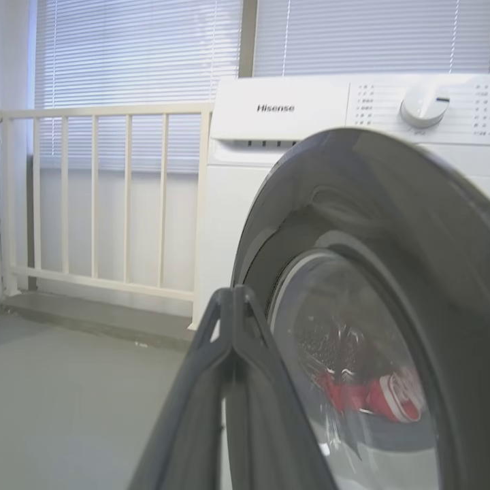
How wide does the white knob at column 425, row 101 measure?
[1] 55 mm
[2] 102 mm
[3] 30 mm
1
